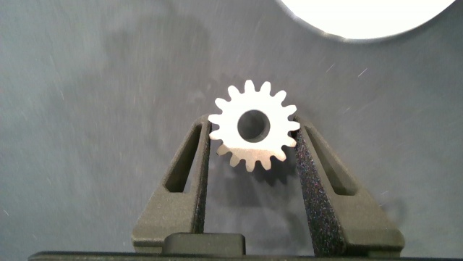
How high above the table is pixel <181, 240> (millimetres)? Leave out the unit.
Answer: 97
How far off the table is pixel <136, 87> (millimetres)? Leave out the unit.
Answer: 0
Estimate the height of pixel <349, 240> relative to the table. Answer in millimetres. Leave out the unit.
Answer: 94
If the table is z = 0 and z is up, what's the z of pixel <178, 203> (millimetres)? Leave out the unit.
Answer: 86
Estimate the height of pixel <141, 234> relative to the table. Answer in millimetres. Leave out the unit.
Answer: 93
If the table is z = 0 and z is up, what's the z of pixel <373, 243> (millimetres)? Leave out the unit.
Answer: 95
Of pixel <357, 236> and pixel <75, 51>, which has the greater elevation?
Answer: pixel <357, 236>
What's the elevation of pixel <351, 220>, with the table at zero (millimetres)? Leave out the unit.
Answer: 89
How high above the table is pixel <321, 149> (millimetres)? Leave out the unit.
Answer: 59
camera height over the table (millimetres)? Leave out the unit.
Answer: 158
